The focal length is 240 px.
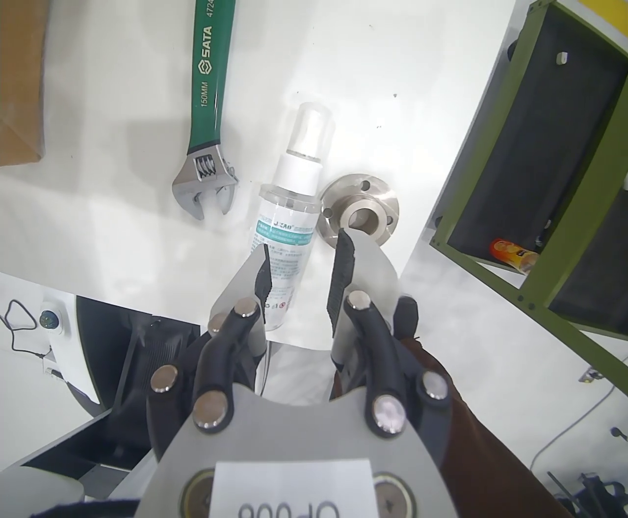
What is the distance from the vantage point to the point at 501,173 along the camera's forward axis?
615mm

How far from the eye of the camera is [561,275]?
0.350 m

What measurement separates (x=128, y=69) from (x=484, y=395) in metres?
1.641

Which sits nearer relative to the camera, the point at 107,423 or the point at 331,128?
the point at 331,128

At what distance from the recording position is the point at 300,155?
15.0 cm

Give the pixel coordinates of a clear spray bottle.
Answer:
(289, 205)

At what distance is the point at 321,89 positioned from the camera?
0.464 ft

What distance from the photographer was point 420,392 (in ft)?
0.214

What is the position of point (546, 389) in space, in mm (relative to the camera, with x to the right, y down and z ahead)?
(1297, 756, 1136)

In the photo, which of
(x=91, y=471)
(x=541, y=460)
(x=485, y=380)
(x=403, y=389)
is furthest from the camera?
(x=541, y=460)

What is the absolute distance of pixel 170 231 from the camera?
178mm

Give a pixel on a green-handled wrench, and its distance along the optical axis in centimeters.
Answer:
(208, 122), 14.2 centimeters

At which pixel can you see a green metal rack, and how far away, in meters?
(539, 171), 0.619 meters

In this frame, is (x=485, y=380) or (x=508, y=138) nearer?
(x=508, y=138)

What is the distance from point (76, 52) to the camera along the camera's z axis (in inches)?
5.23

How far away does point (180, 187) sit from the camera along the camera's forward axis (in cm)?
15.5

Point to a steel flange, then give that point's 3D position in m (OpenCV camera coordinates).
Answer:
(358,213), at (0.034, -0.024, 0.158)

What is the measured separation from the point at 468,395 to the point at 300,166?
1.472m

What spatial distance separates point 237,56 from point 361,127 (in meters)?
0.086

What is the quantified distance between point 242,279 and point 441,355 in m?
1.178

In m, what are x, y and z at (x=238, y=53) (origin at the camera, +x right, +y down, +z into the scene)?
(-0.041, -0.117, 0.135)
